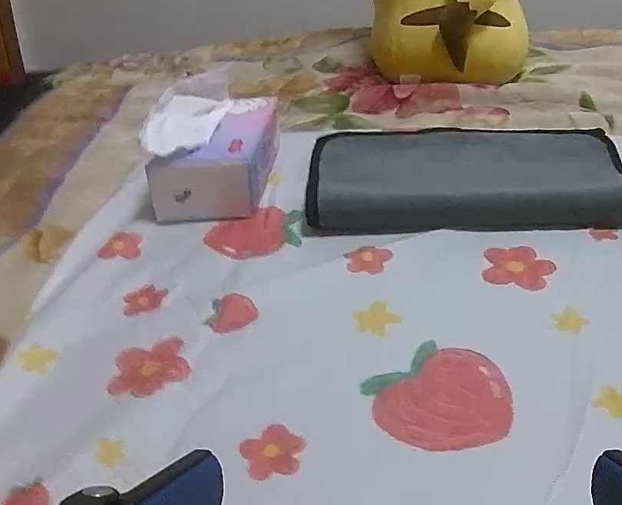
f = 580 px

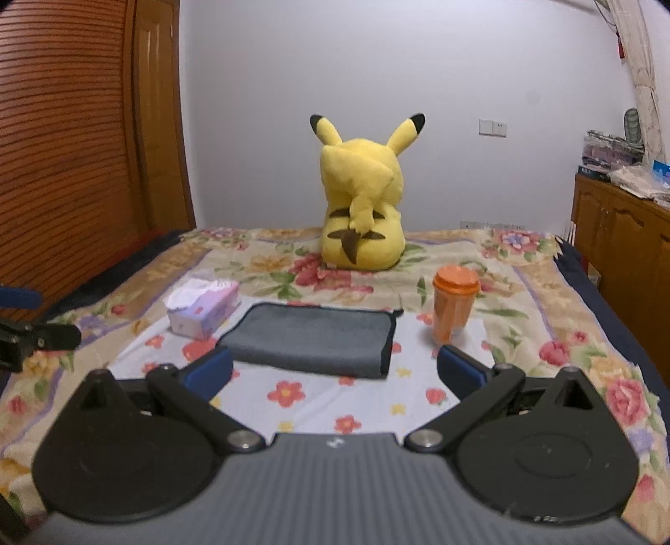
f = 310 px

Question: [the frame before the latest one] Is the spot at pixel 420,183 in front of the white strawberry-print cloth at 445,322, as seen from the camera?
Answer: No.

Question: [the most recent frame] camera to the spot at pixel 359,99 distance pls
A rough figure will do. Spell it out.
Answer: One hundred fifty-six centimetres.

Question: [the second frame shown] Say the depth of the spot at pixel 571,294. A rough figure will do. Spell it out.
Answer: Sixty-seven centimetres.

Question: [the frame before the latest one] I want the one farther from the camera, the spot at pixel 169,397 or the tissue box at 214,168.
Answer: The tissue box at 214,168.

